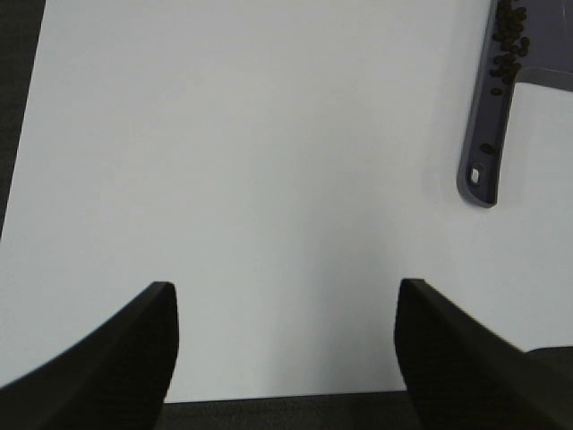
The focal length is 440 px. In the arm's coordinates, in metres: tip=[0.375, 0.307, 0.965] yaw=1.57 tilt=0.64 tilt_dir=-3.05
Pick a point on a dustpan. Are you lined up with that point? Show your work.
Dustpan: at (488, 152)
Going straight down, the gripper lands at: (299, 317)
Gap right in the image ≈ 0.162 m
Gap up in the image ≈ 0.138 m
Image right, in the arm's axes = (cos(yaw), sin(yaw)) = (cos(1.57), sin(1.57)) = (0.001, 1.000)
Image up, in the arm's axes = (-sin(yaw), cos(yaw)) = (-1.000, 0.001)
Move = gap right × image right + gap up × image up = 0.162 × (0.001, 1.000) + 0.138 × (-1.000, 0.001) = (-0.138, 0.162) m
Target = tip + move = (0.375, 0.307) + (-0.138, 0.162) = (0.237, 0.469) m
Length of the move = √((-0.138)² + 0.162²) = 0.213 m
Lined up (within 0.02 m)? 0.213 ≥ 0.02, so no
